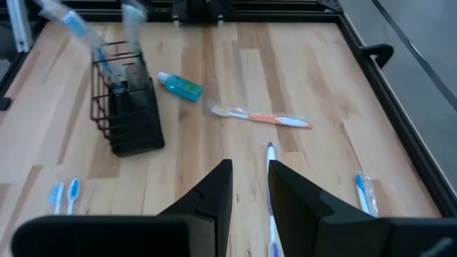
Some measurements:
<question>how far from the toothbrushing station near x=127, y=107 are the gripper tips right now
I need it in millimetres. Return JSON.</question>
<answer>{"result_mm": 359}</answer>
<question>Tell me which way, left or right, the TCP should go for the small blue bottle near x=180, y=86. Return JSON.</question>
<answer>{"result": "left"}</answer>
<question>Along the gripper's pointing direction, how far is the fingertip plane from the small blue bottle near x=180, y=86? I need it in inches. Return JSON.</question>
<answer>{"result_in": 13.4}</answer>
